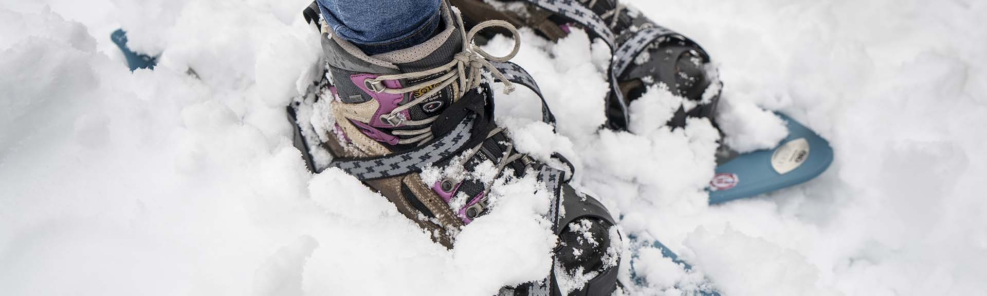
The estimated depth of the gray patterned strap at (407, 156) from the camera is 0.547 metres.
